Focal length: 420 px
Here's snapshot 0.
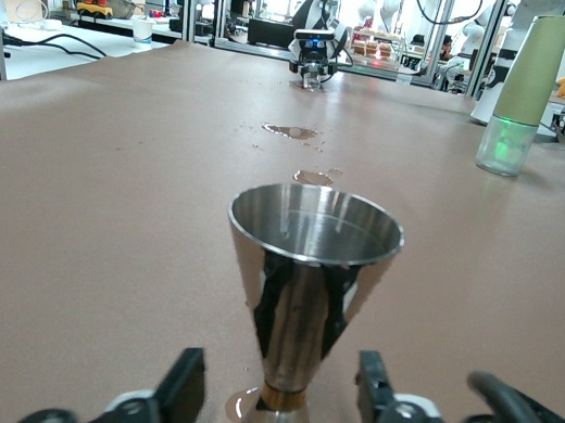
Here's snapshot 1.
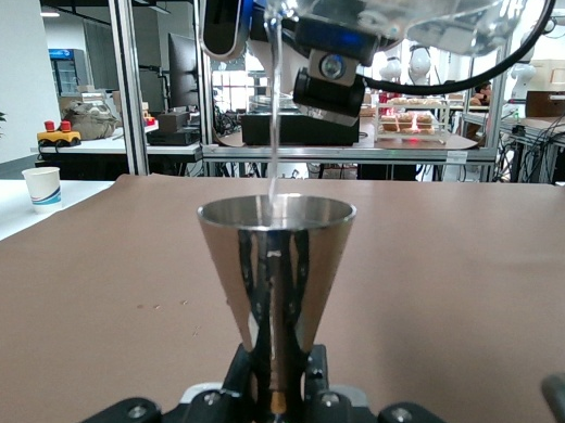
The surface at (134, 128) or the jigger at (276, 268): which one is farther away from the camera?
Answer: The surface at (134, 128) is further.
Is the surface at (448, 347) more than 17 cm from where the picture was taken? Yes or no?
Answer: Yes.
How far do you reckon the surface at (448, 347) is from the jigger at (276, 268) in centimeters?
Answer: Approximately 36.5 cm.
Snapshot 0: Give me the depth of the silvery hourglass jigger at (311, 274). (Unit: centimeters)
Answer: The silvery hourglass jigger at (311, 274) sits about 9.8 cm away.
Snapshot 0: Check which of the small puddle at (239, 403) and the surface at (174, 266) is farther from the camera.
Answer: The surface at (174, 266) is further away.
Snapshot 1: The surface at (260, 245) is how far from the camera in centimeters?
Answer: 10.0 cm from the camera.
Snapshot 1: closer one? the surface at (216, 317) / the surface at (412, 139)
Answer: Looks like the surface at (216, 317).
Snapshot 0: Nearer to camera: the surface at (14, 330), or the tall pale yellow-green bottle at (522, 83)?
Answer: The surface at (14, 330) is closest.
